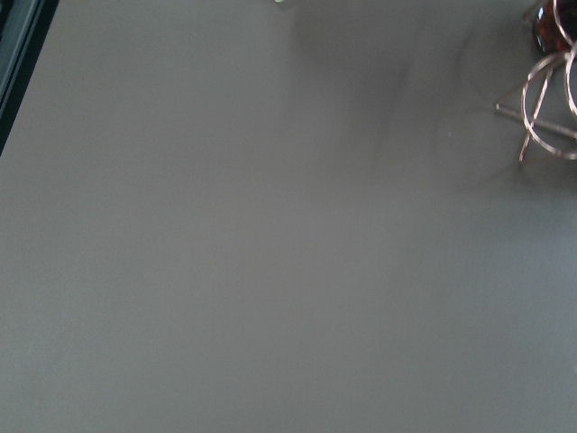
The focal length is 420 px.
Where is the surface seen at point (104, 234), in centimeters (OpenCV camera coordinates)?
(-17.8, 1.5, 40.4)

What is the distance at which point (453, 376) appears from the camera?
40.0cm

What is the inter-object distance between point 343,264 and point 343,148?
111 mm

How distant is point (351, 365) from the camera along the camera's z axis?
0.402m

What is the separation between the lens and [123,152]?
1.321 ft

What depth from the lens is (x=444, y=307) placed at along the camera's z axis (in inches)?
15.74

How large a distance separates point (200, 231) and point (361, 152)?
0.560 ft

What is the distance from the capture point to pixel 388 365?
1.316 ft

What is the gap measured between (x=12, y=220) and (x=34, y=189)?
3.7 cm

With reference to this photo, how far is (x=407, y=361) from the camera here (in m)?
0.401

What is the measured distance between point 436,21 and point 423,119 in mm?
94

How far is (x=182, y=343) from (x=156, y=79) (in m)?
0.254

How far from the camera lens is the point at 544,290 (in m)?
0.398

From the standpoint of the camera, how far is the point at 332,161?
1.312 ft

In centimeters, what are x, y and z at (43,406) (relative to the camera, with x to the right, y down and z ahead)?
(-23.9, 18.3, 40.7)

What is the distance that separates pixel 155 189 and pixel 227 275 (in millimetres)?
107

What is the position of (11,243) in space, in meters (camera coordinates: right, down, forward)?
(-0.269, 0.023, 0.405)

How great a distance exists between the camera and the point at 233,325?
0.403 meters
